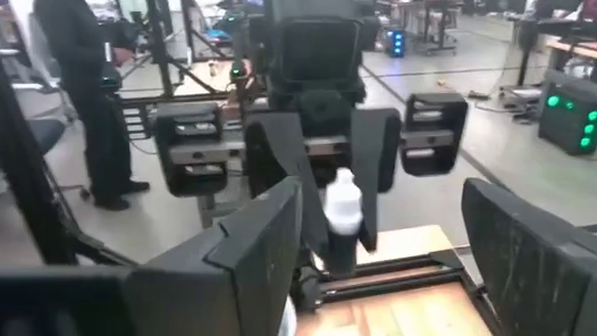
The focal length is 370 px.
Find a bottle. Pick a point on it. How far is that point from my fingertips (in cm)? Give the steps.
Where the fingertips would meet: pixel (382, 205), depth ≈ 10.9 cm
Bottle: pixel (343, 194), depth ≈ 16.1 cm
Forward = object depth − fingertip depth = 16.1 − 10.9 = 5.2 cm
Right of the fingertips ≈ -1.2 cm
Down from the fingertips ≈ 0.4 cm
Straight-line distance = √(forward² + right² + down²) = √(5.2² + (-1.2)² + 0.4²) = 5.4 cm
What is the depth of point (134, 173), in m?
2.931
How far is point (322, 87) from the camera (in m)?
0.231
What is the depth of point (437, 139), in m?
0.241
